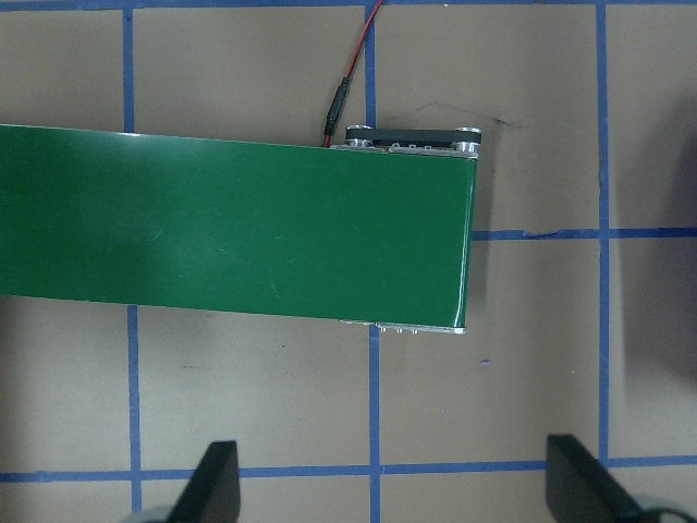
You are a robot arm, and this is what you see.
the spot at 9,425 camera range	0.510 m
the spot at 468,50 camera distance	0.508 m
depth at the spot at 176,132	0.505 m
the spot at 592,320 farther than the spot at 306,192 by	0.075 m
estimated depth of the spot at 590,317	0.518 m
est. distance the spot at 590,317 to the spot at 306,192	0.318 m
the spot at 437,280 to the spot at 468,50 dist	0.242 m
